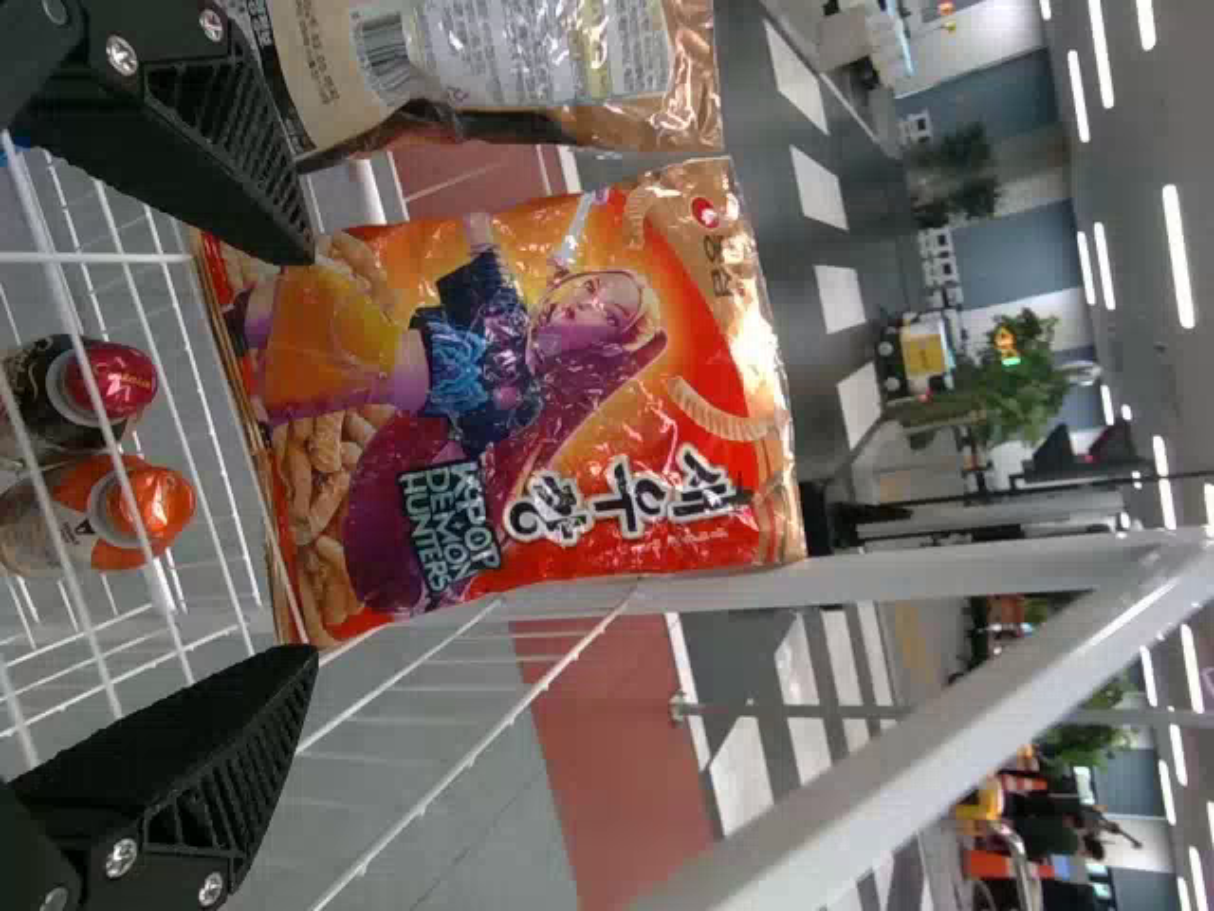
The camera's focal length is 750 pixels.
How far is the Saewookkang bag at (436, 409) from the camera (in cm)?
28.7
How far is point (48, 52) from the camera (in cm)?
8.9
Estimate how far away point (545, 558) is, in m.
0.292
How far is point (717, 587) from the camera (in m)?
0.320
